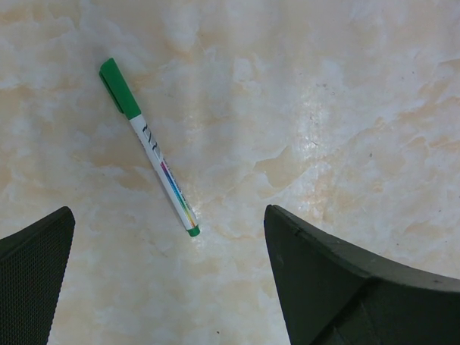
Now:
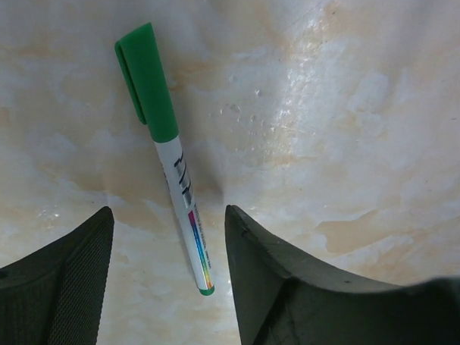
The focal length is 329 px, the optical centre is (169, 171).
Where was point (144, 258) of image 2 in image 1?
[145, 216]
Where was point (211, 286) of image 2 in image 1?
[194, 226]
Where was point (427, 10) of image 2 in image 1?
[248, 23]
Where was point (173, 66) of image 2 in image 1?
[131, 80]
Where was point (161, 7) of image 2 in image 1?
[118, 53]
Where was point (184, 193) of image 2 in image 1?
[154, 150]
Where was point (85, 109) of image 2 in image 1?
[90, 113]
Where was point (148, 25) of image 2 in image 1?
[112, 60]
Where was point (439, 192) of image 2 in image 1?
[324, 123]
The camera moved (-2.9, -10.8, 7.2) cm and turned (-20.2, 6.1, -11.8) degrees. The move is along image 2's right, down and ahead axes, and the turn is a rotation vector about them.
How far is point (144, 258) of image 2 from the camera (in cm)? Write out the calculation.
Same point in image 1: (145, 216)
Lens distortion: small
With the camera's turn undone = (145, 216) rotated by (20.2, -6.1, 11.8) degrees = (112, 89)
Parallax in y = 89 - 258 = -169 px
Pixels from centre = 89 - 171 = -82 px
Depth = (focal length × move down - pixels from centre × move ahead) / parallax = (329 × (-10.8) - (-82) × 7.2) / (-169) = (-3553.2 - (-590.4)) / (-169) = -2962.8 / (-169) = 17.5 cm
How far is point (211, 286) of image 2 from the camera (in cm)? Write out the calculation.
Same point in image 1: (194, 226)
Lens distortion: small
With the camera's turn undone = (194, 226) rotated by (20.2, -6.1, 11.8) degrees = (159, 110)
Parallax in y = 110 - 286 = -176 px
Pixels from centre = 110 - 171 = -61 px
Depth = (focal length × move down - pixels from centre × move ahead) / parallax = (329 × (-10.8) - (-61) × 7.2) / (-176) = (-3553.2 - (-439.2)) / (-176) = -3114 / (-176) = 17.7 cm
